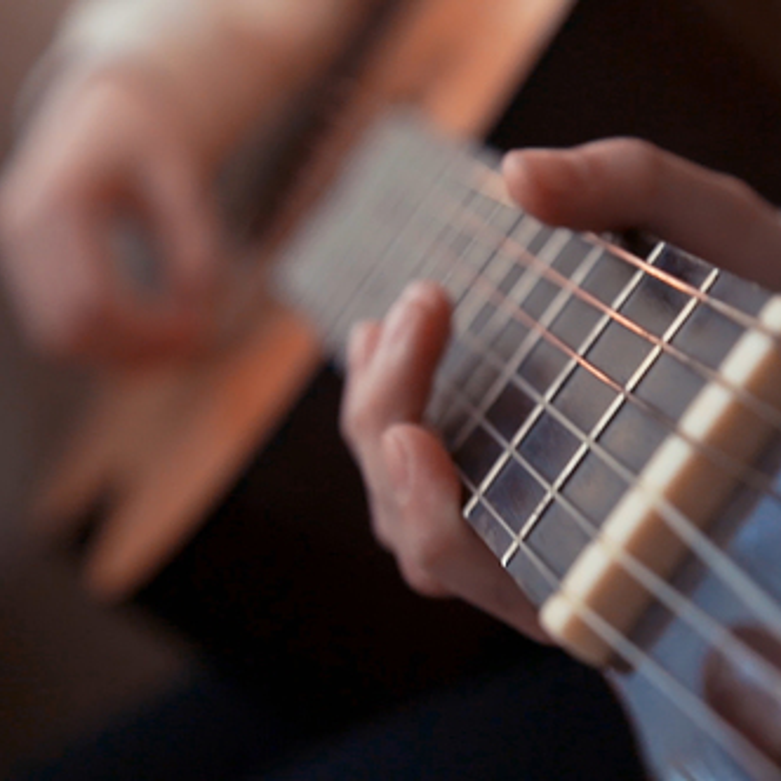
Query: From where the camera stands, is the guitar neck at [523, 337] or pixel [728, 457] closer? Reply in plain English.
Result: Depth-wise, of the guitar neck at [523, 337] and pixel [728, 457], the nearer is pixel [728, 457].
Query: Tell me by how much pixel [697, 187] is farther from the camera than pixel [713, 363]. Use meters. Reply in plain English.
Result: Measured from the camera, pixel [697, 187] sits behind pixel [713, 363] by 0.037 metres.
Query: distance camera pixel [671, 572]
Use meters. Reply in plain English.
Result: Pixel [671, 572] lies at roughly 0.202 metres from the camera.
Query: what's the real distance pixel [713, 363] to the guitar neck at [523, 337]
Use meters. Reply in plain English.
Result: The Euclidean distance from pixel [713, 363] to the guitar neck at [523, 337] measures 0.059 metres.
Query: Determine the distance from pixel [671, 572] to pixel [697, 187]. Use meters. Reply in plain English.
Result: The Euclidean distance from pixel [671, 572] to pixel [697, 187] measures 0.078 metres.
